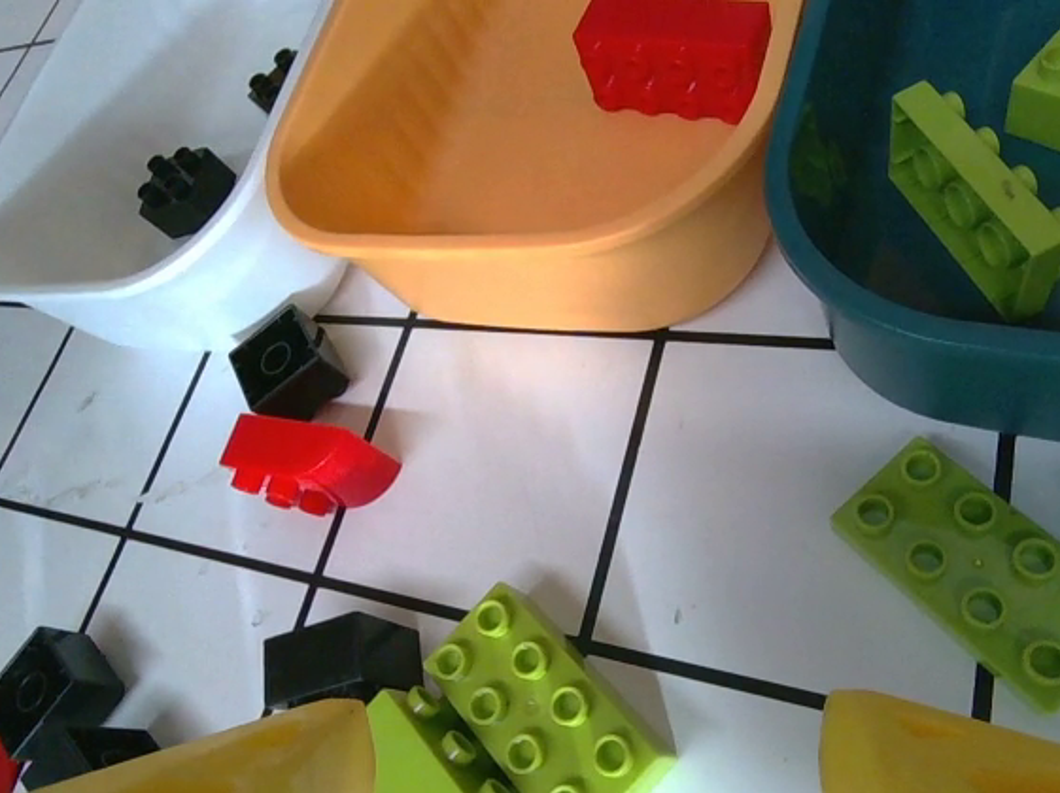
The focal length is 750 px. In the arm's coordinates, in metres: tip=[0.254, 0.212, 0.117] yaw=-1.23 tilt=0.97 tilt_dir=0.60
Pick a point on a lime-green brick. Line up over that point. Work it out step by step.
Lime-green brick: at (981, 206)
Spot straight below the gripper: (743, 779)
Gap right in the image ≈ 0.081 m
Gap up in the image ≈ 0.132 m
Image right, in the arm's axes = (cos(yaw), sin(yaw)) = (cos(-1.23), sin(-1.23)) = (0.334, -0.942)
Image up, in the arm's axes = (-sin(yaw), cos(yaw)) = (0.942, 0.334)
Move = gap right × image right + gap up × image up = 0.081 × (0.334, -0.942) + 0.132 × (0.942, 0.334) = (0.151, -0.032) m
New position = tip + move = (0.254, 0.212) + (0.151, -0.032) = (0.405, 0.180) m
Distance to move = √(0.151² + (-0.032)²) = 0.154 m
Lined up already (within 0.02 m)? 0.154 ≥ 0.02, so no
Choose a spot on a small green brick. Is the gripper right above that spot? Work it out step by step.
Small green brick: at (1036, 614)
Spot straight below the gripper: (743, 779)
Gap right in the image ≈ 0.069 m
Gap up in the image ≈ 0.031 m
Image right, in the arm's axes = (cos(yaw), sin(yaw)) = (cos(-1.23), sin(-1.23)) = (0.334, -0.942)
Image up, in the arm's axes = (-sin(yaw), cos(yaw)) = (0.942, 0.334)
Move = gap right × image right + gap up × image up = 0.069 × (0.334, -0.942) + 0.031 × (0.942, 0.334) = (0.052, -0.055) m
New position = tip + move = (0.254, 0.212) + (0.052, -0.055) = (0.306, 0.157) m
Distance to move = √(0.052² + (-0.055)²) = 0.076 m
Lined up (within 0.02 m)? 0.076 ≥ 0.02, so no
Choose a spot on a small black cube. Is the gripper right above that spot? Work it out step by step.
Small black cube: at (352, 656)
Spot straight below the gripper: (743, 779)
Gap right in the image ≈ -0.095 m
Gap up in the image ≈ 0.032 m
Image right, in the arm's axes = (cos(yaw), sin(yaw)) = (cos(-1.23), sin(-1.23)) = (0.334, -0.942)
Image up, in the arm's axes = (-sin(yaw), cos(yaw)) = (0.942, 0.334)
Move = gap right × image right + gap up × image up = -0.095 × (0.334, -0.942) + 0.032 × (0.942, 0.334) = (-0.002, 0.100) m
New position = tip + move = (0.254, 0.212) + (-0.002, 0.100) = (0.252, 0.312) m
Distance to move = √((-0.002)² + 0.100²) = 0.100 m
Lined up (within 0.02 m)? 0.100 ≥ 0.02, so no
